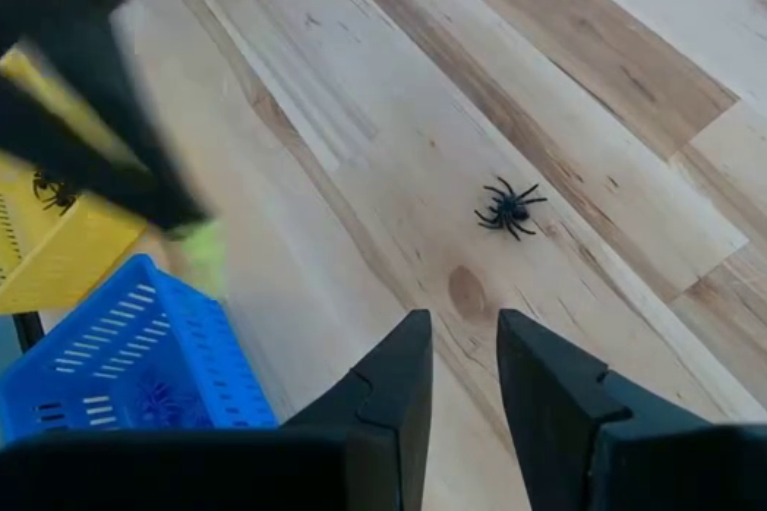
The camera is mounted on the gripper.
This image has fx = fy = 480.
Is the gripper going to be short of the small black plastic spider at (511,213) even after moving 10 inches in the direction it points? no
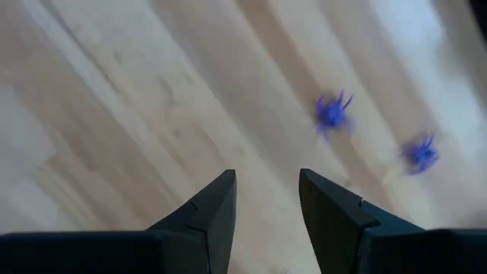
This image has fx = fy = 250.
Is the gripper going to be short of the purple spider trinket at (332,116) even after moving 6 inches in the direction it points? no
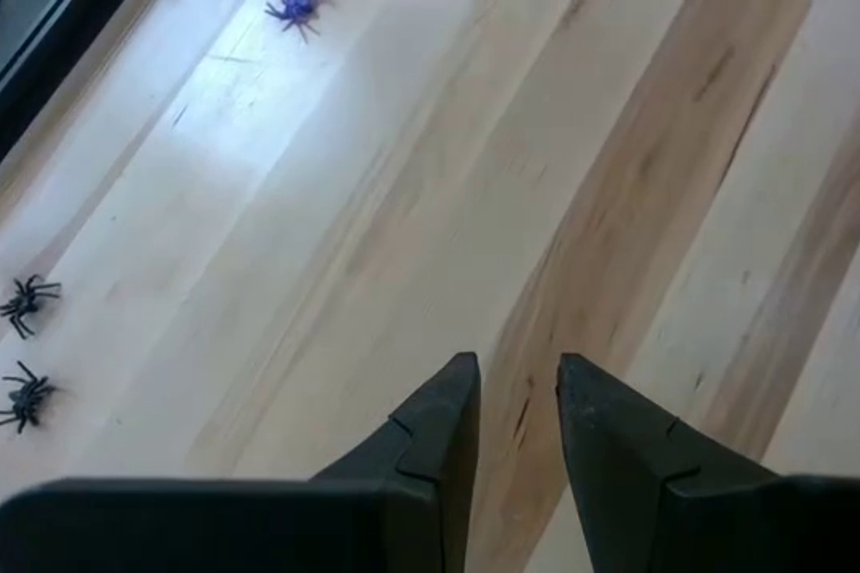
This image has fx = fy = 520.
Is the gripper going to be short of the black spider at (21,304) even after moving 3 inches in the direction it points? yes
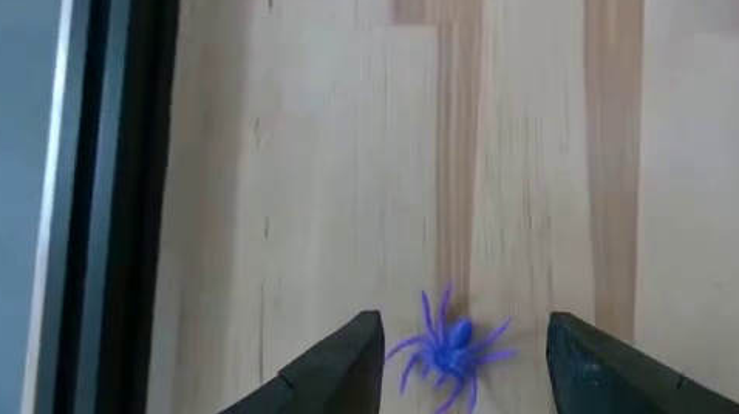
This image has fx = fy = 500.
Is the gripper going to be short of the purple spider at (447,352) even after moving 1.6 inches in the direction it points? no
